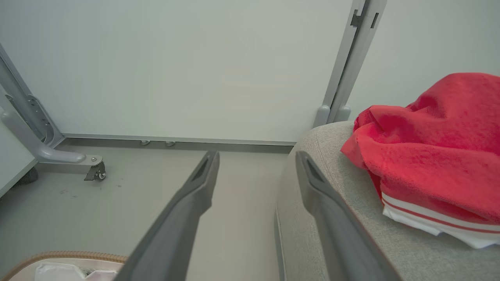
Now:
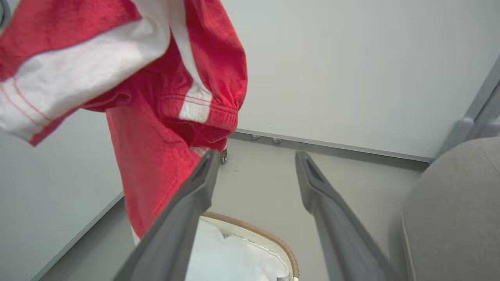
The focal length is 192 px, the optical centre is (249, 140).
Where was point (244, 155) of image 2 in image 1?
[131, 165]
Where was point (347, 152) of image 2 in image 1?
[240, 145]
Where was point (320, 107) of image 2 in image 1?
[201, 105]
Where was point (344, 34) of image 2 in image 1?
[207, 29]
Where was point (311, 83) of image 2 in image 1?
[186, 80]
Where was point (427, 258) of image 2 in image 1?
[285, 240]
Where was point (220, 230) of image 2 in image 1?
[79, 269]
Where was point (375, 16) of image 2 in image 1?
[232, 12]
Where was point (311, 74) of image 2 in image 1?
[185, 71]
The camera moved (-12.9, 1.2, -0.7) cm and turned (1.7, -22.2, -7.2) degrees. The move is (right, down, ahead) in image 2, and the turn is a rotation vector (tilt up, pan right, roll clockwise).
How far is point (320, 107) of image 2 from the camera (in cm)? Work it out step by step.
Same point in image 1: (201, 105)
Lens distortion: small
With the camera's turn undone = (201, 105) rotated by (-1.7, 22.2, 7.2) degrees = (281, 110)
Disparity in x = 281 - 320 = -39 px
Pixels from centre = 281 - 249 = 32 px
Depth = (focal length * move right - pixels from centre * move ahead) / disparity = (192 * (-12.9) - 32 * (-0.7)) / (-39) = (-2476.8 - (-22.4)) / (-39) = -2454.4 / (-39) = 62.9 cm
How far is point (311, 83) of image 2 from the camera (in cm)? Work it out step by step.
Same point in image 1: (186, 80)
Lens distortion: small
With the camera's turn undone = (186, 80) rotated by (-1.7, 22.2, 7.2) degrees = (270, 86)
Disparity in x = 270 - 311 = -41 px
Pixels from centre = 270 - 249 = 21 px
Depth = (focal length * move right - pixels from centre * move ahead) / disparity = (192 * (-12.9) - 21 * (-0.7)) / (-41) = (-2476.8 - (-14.7)) / (-41) = -2462.1 / (-41) = 60.1 cm
